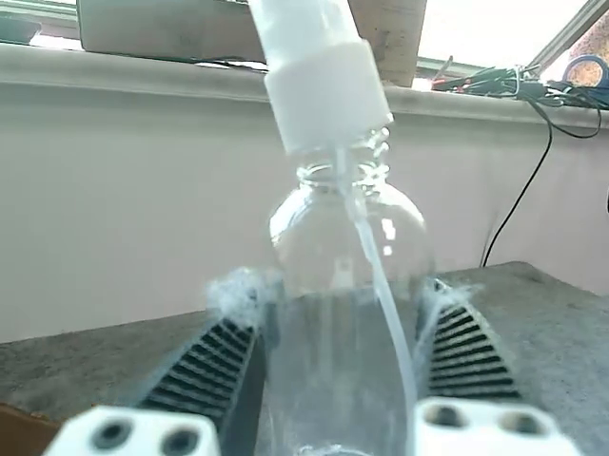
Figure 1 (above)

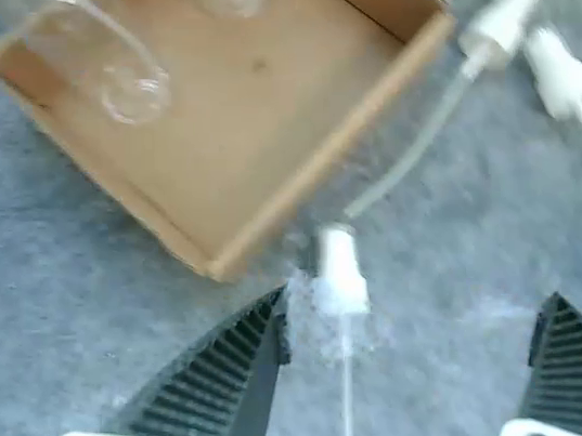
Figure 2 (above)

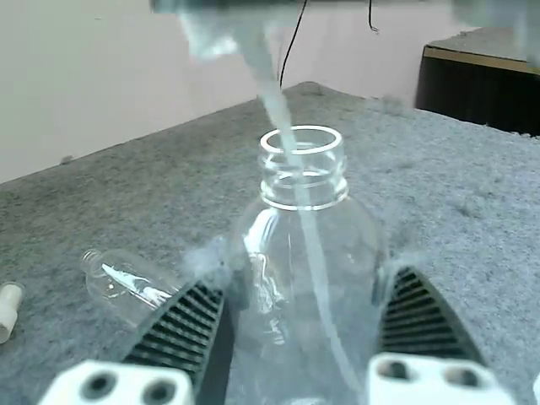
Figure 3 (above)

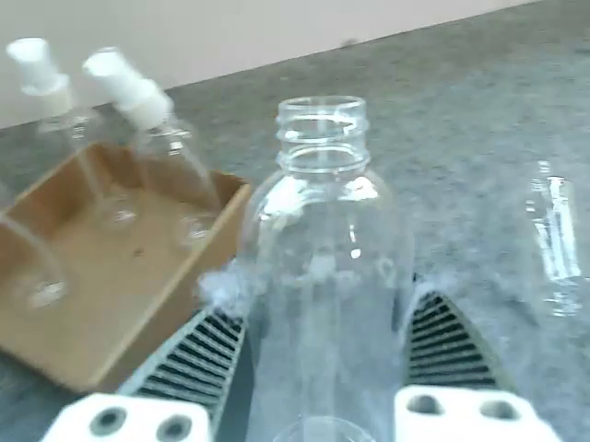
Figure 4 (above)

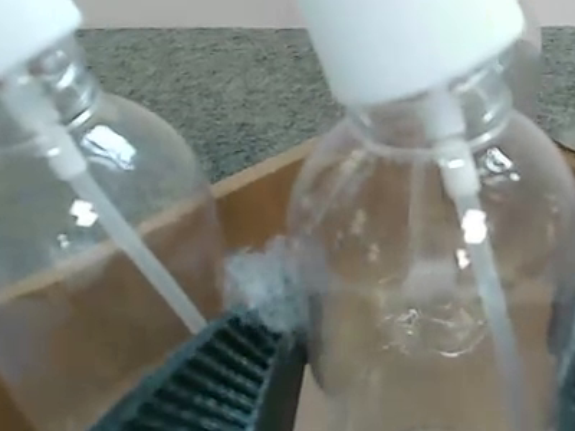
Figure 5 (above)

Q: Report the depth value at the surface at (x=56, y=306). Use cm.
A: 9.3 cm
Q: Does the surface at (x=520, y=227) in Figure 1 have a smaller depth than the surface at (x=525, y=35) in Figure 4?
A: no
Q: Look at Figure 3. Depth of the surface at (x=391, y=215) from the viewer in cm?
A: 37.4 cm
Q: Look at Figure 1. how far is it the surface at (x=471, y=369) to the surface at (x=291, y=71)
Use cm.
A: 7.4 cm
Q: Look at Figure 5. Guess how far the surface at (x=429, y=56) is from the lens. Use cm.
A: 7.6 cm
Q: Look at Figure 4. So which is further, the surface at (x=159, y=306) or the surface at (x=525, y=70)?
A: the surface at (x=525, y=70)
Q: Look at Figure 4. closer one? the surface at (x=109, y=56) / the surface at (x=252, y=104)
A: the surface at (x=109, y=56)
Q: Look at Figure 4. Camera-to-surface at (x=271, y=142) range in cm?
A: 35.5 cm
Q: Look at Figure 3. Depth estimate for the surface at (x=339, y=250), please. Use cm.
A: 11.2 cm
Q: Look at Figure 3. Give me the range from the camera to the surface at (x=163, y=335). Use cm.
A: 9.4 cm
